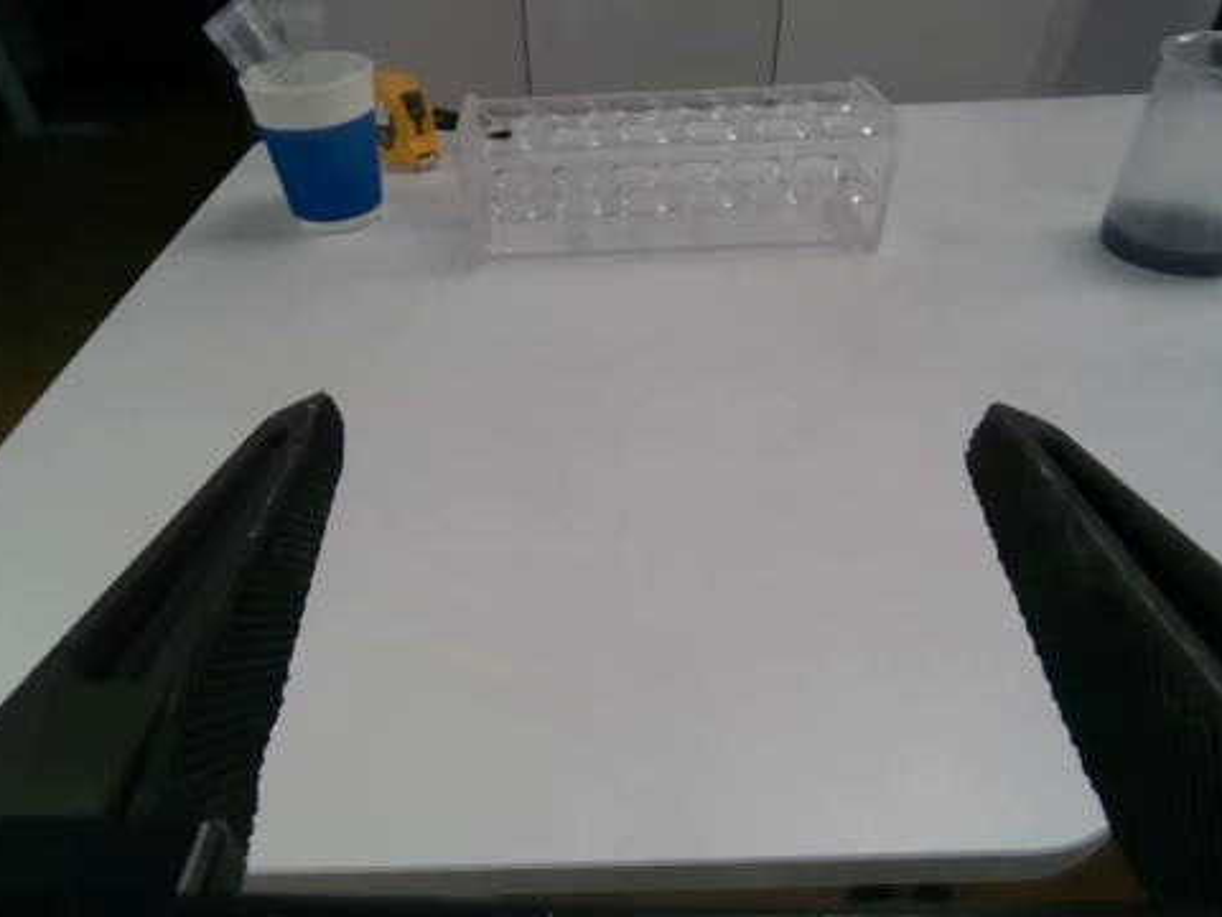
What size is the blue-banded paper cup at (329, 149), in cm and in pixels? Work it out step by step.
True span ≈ 10.7 cm
Endpoints: (301, 54), (352, 228)
Span in pixels = sqrt((352 - 301)^2 + (228 - 54)^2) = 181 px
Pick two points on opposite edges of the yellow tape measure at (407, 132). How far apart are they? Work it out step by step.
True span ≈ 6.5 cm
Endpoints: (404, 73), (410, 170)
Span in pixels = sqrt((410 - 404)^2 + (170 - 73)^2) = 97 px
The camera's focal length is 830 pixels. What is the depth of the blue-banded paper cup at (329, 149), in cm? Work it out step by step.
Depth = focal length * true span / span in pixels = 830 * 10.7 / 181 = 49.1 cm
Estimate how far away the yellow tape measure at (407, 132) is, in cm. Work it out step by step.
Depth = focal length * true span / span in pixels = 830 * 6.5 / 97 = 55.6 cm
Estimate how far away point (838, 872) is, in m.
0.214
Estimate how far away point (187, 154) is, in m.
2.717
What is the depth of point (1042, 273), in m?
0.437
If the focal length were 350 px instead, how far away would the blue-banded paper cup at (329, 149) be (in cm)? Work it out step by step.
Depth = focal length * true span / span in pixels = 350 * 10.7 / 181 = 20.7 cm
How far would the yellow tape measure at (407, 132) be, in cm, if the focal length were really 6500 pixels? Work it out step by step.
Depth = focal length * true span / span in pixels = 6500 * 6.5 / 97 = 435.6 cm
